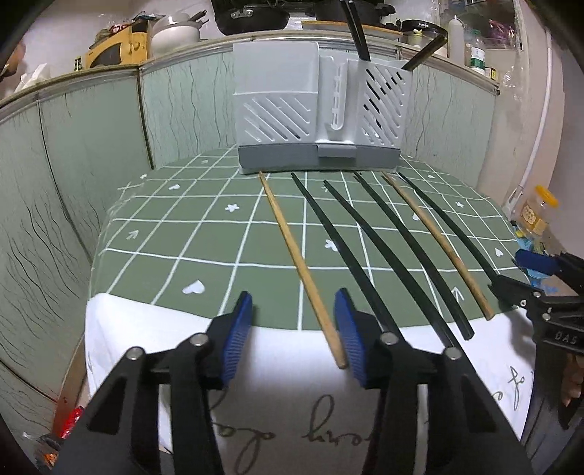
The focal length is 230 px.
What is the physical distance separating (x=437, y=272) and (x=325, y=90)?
0.790 feet

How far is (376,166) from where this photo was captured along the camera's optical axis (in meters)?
0.303

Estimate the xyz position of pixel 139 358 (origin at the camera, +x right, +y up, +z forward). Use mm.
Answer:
(-57, -43, 61)

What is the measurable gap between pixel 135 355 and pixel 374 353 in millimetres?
90

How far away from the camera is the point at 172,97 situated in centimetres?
58.3

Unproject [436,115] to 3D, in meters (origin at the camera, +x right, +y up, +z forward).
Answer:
(0.481, 0.426, 0.544)

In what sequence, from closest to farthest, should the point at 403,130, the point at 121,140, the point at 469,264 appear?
the point at 469,264 < the point at 403,130 < the point at 121,140

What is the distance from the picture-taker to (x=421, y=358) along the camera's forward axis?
0.065m

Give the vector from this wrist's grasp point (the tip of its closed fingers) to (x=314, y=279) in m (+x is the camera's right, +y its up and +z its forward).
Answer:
(0.016, 0.010, 0.022)

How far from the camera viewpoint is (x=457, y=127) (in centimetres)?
55.0

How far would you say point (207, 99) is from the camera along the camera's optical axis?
599mm

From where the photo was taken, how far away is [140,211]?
21.9 cm

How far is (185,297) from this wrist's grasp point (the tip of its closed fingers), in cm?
7.1

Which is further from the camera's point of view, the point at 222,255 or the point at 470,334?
the point at 222,255

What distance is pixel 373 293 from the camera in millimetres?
140

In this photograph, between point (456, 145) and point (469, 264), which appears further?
point (456, 145)

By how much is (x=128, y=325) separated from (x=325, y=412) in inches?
5.04

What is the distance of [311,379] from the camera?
98mm

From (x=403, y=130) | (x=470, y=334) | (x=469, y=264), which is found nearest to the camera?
(x=470, y=334)

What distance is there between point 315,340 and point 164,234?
163 mm

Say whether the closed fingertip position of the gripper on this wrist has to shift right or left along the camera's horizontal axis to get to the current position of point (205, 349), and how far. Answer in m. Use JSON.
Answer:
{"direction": "left", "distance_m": 0.032}

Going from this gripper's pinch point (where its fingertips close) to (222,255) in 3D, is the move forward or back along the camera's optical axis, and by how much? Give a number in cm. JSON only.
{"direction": "forward", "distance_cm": 3.8}

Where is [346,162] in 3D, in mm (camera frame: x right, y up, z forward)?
(76, 112, 292)

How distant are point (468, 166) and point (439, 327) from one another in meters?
0.858

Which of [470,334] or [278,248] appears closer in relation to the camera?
[470,334]

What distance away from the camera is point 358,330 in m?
0.086

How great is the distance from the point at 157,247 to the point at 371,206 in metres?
0.214
